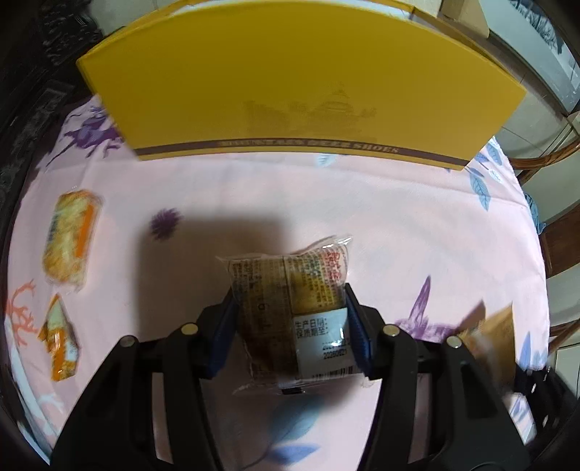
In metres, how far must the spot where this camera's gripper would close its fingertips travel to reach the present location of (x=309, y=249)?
0.029

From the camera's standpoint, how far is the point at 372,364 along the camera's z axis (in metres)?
0.062

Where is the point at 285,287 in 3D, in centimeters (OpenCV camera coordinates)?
(-0.2, 2.6, 10.0)

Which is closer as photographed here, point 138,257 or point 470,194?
point 138,257

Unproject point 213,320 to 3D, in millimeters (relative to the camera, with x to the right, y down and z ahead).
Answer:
(-31, 36, 81)

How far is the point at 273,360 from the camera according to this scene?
0.090 m

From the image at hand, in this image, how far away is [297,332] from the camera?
0.092 metres

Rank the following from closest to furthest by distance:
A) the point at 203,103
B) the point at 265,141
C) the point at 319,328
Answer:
the point at 319,328 → the point at 203,103 → the point at 265,141

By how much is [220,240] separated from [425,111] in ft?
0.554

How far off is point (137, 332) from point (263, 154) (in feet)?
0.538

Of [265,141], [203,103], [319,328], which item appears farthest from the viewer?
[265,141]

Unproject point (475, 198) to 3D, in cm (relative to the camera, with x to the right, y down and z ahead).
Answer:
(18.4, -3.2, 16.2)

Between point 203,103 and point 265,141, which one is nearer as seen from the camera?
point 203,103

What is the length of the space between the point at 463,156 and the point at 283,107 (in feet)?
0.561

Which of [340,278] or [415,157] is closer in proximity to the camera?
[340,278]

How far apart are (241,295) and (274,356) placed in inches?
1.32

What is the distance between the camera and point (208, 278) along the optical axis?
0.434 feet

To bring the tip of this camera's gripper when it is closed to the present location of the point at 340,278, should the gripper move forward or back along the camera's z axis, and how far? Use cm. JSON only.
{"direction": "back", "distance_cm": 2.5}

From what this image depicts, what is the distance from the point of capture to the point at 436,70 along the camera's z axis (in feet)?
0.278

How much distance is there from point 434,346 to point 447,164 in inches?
7.05

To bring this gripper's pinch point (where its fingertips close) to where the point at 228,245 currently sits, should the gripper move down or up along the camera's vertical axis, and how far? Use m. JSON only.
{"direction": "up", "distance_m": 0.025}

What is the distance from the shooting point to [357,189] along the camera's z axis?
16.0cm

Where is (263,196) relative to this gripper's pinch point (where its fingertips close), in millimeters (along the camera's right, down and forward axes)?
(-18, -59, 25)

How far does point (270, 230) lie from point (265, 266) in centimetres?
4.3

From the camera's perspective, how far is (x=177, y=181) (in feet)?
0.527

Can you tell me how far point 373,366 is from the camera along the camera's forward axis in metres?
0.061

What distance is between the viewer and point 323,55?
0.091 meters
